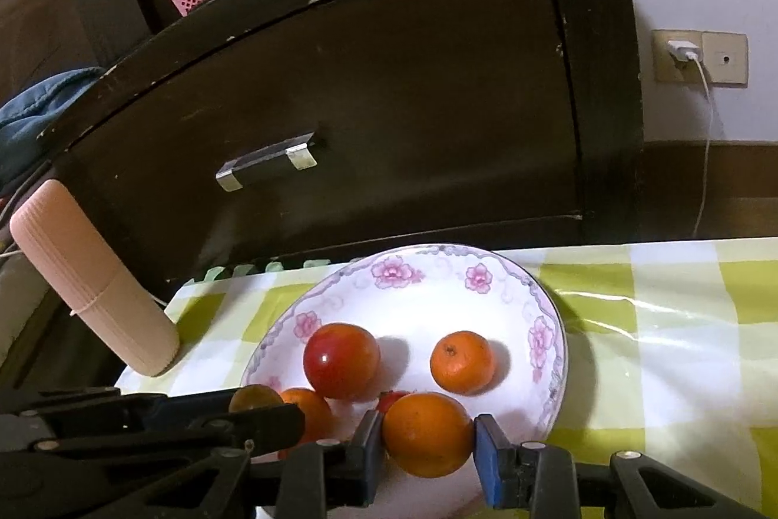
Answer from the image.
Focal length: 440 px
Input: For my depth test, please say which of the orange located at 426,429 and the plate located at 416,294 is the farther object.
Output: the plate
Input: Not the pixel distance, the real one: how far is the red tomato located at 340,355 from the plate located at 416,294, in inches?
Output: ~2.9 in
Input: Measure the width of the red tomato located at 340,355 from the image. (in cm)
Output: ~4.1 cm
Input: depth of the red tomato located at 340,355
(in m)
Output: ~0.227 m
